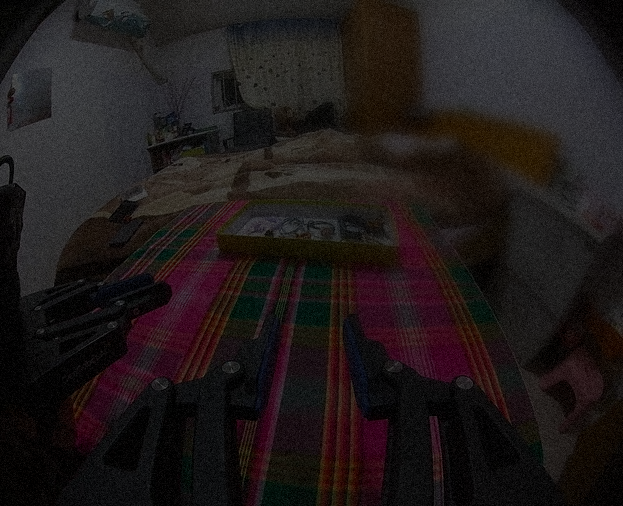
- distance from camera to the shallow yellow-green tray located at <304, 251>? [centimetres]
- 34.4 centimeters
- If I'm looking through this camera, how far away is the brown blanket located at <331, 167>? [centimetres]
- 107.6 centimeters
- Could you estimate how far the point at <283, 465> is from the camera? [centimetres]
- 12.7 centimeters
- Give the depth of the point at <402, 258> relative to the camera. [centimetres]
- 34.5 centimeters
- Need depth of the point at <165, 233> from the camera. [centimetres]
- 44.5 centimeters
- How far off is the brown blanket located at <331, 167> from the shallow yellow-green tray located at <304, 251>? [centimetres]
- 85.7 centimeters
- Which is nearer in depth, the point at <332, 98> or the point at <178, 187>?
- the point at <178, 187>
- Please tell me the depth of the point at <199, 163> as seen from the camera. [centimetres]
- 133.9 centimeters
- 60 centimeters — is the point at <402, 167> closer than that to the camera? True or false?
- false
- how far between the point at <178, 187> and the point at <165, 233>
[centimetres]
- 58.1 centimeters
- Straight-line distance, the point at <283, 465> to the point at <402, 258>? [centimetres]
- 31.0 centimeters
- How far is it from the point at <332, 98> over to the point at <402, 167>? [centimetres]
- 189.2 centimeters
